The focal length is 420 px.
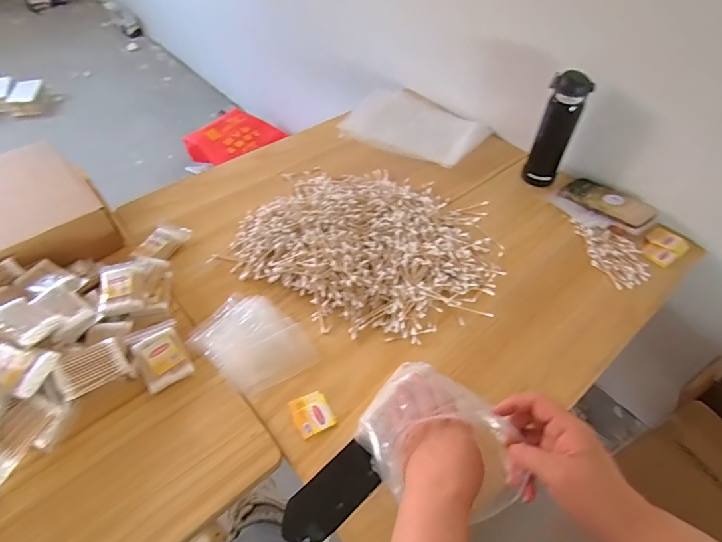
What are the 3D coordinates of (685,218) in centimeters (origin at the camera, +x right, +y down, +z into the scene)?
(59.1, -9.5, 76.2)

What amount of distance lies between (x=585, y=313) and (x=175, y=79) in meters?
2.034

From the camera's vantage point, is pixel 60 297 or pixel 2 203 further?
pixel 2 203

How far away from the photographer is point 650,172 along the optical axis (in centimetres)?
72.8

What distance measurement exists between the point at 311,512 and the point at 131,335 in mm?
338

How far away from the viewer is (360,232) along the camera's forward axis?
2.316ft

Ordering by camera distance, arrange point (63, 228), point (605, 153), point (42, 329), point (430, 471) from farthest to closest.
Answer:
point (605, 153) > point (63, 228) > point (42, 329) > point (430, 471)

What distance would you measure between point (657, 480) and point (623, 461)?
0.193ft

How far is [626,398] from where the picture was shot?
104.2 centimetres

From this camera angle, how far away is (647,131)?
0.666m

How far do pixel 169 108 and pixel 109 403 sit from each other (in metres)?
1.634

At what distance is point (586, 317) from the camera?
668 millimetres

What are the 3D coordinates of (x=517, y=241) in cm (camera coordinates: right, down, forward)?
(27.6, -5.2, 74.2)

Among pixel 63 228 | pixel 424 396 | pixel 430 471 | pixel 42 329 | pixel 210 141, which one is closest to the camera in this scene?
pixel 430 471

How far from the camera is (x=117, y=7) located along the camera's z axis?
83.20 inches

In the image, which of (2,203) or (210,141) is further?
(210,141)

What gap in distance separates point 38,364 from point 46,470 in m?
0.124

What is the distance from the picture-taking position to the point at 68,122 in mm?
1766

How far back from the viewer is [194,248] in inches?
28.46

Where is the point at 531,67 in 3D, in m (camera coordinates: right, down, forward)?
(0.314, -0.375, 0.778)

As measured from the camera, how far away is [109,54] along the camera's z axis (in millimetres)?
2149

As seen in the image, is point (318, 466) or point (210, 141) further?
point (210, 141)

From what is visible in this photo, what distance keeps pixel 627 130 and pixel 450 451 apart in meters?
0.618
